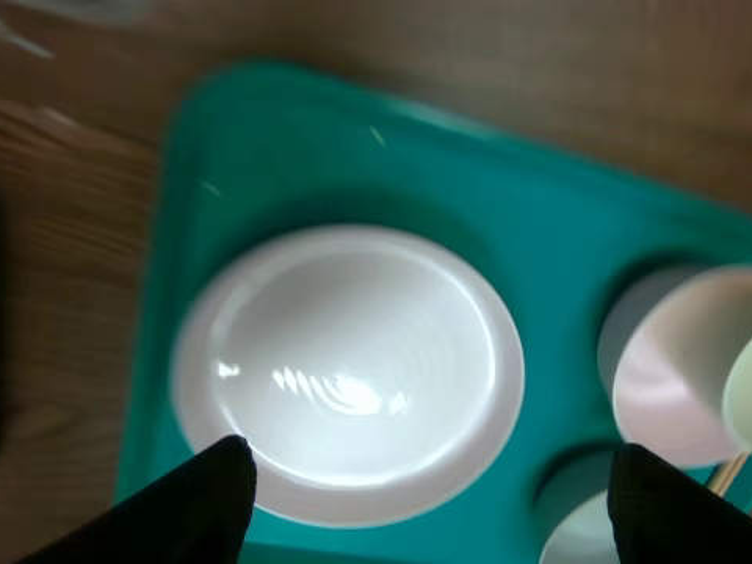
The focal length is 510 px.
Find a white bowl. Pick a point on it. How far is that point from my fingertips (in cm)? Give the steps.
Where the fingertips would meet: pixel (430, 464), depth ≈ 9.5 cm
White bowl: pixel (350, 353), depth ≈ 28.3 cm
Forward = object depth - fingertip depth = 28.3 - 9.5 = 18.8 cm
Right of the fingertips ≈ -4.7 cm
Down from the fingertips ≈ 0.5 cm
Total distance = sqrt(forward^2 + right^2 + down^2) = sqrt(18.8^2 + (-4.7)^2 + 0.5^2) = 19.4 cm
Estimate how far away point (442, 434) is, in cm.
30.7
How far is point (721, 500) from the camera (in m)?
0.069
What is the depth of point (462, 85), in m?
0.249
